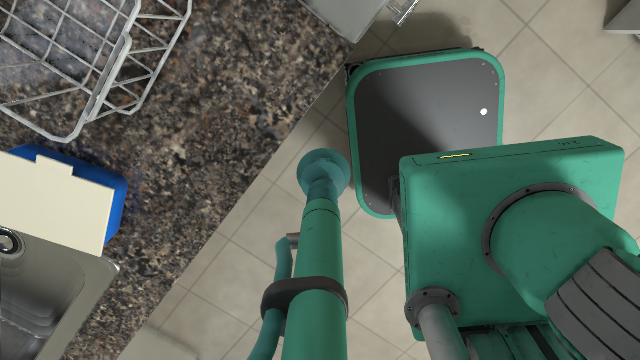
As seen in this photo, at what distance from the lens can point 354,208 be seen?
1.632 m

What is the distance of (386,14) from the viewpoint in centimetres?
134.8

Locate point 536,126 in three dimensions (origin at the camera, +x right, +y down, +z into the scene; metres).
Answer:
(0.846, -0.209, 1.487)

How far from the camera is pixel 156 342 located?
1.850 metres

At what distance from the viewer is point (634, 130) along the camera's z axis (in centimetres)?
148.6

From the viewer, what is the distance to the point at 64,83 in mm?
557

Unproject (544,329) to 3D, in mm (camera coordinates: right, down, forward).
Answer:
(372, 248, 631)

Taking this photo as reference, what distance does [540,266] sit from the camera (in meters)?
0.481

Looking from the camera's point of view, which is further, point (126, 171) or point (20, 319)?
point (20, 319)

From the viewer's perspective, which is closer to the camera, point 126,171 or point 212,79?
point 212,79

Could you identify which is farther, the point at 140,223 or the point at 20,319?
the point at 20,319

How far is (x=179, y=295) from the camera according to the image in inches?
71.60

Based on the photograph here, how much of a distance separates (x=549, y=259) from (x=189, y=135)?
0.526 meters

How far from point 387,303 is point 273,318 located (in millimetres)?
1817

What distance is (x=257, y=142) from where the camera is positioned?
586mm

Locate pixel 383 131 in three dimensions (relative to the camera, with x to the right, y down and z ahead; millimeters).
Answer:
(207, -158, 1239)

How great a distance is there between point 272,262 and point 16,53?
1339 millimetres

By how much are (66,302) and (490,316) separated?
37.13 inches

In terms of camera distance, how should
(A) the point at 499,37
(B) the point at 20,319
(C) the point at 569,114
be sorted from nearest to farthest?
(B) the point at 20,319 < (A) the point at 499,37 < (C) the point at 569,114

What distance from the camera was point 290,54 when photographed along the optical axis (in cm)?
53.7

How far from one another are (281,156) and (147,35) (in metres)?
1.029

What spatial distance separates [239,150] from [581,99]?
1431 mm

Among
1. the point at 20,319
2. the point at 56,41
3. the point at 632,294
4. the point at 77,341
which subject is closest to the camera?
the point at 632,294
